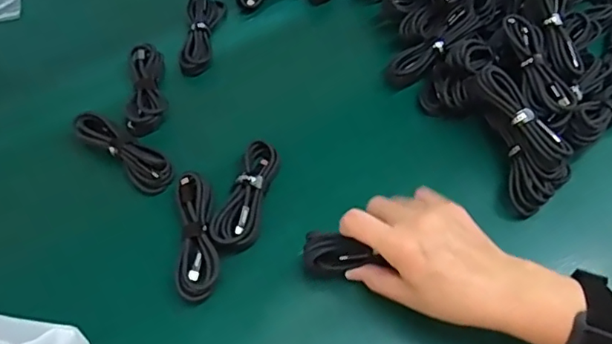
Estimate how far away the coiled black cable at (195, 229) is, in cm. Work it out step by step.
Opposite edges: (197, 173), (195, 303)
Real size ~ 10.8 cm
Size in the image = sqrt((197 - 195)**2 + (303 - 173)**2) = 130 px
Focal length ~ 530 px
Distance from the camera = focal length * real size / size in the image = 530 * 10.8 / 130 = 44.0 cm
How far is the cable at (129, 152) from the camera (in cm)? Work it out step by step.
Opposite edges: (81, 113), (165, 189)
Real size ~ 10.4 cm
Size in the image = sqrt((165 - 81)**2 + (189 - 113)**2) = 113 px
Distance from the camera = focal length * real size / size in the image = 530 * 10.4 / 113 = 48.8 cm
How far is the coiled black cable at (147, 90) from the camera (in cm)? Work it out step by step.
Opposite edges: (149, 43), (144, 136)
Real size ~ 9.3 cm
Size in the image = sqrt((149 - 144)**2 + (136 - 43)**2) = 93 px
Distance from the camera = focal length * real size / size in the image = 530 * 9.3 / 93 = 53.0 cm
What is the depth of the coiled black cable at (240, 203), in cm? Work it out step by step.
Opposite edges: (272, 146), (221, 249)
Real size ~ 10.0 cm
Size in the image = sqrt((272 - 221)**2 + (249 - 146)**2) = 115 px
Distance from the camera = focal length * real size / size in the image = 530 * 10.0 / 115 = 46.1 cm
